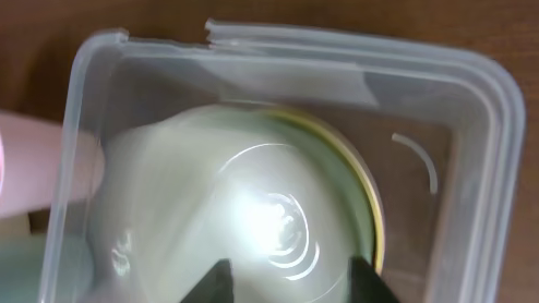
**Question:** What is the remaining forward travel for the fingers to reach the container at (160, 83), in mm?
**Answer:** 118 mm

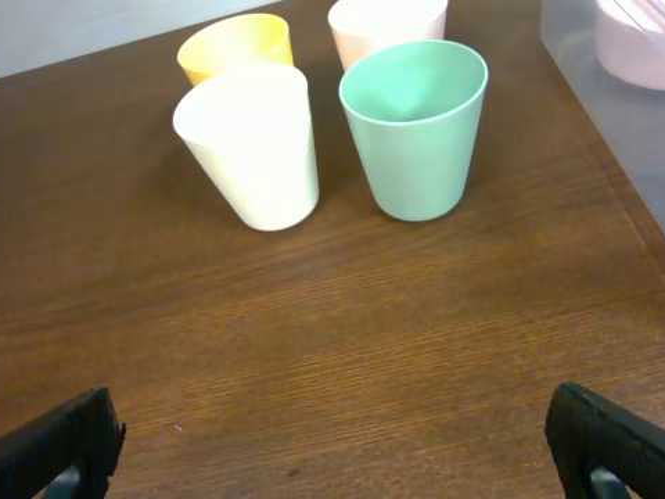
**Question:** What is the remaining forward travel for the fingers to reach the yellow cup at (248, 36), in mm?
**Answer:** 291 mm

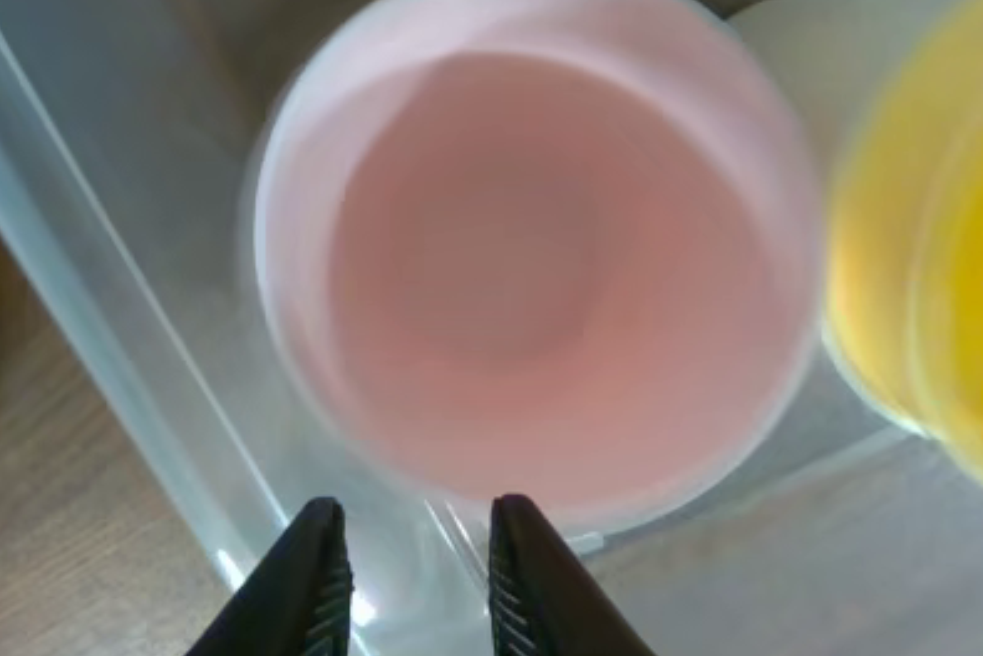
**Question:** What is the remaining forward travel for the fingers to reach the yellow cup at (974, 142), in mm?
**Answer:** 16 mm

